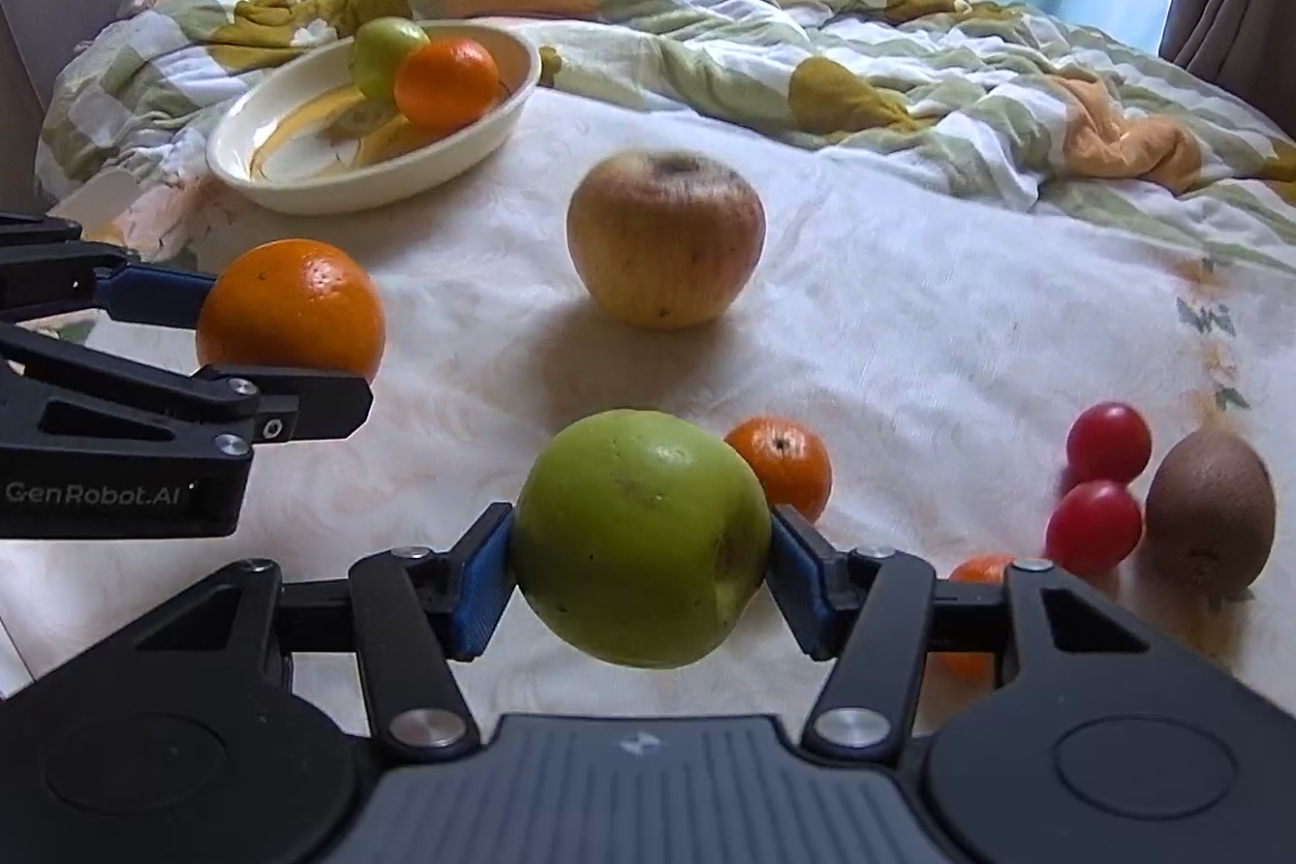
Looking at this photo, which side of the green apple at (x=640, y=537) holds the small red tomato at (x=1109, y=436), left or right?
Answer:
right
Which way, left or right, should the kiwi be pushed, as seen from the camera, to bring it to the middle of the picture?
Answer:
left
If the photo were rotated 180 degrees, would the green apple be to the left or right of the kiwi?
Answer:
right
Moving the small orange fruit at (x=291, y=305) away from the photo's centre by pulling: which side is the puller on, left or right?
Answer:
left
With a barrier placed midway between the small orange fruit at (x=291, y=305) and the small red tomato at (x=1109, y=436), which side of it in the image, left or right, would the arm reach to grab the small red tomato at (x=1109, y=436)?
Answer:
right
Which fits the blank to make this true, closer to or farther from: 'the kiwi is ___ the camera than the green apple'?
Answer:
farther from
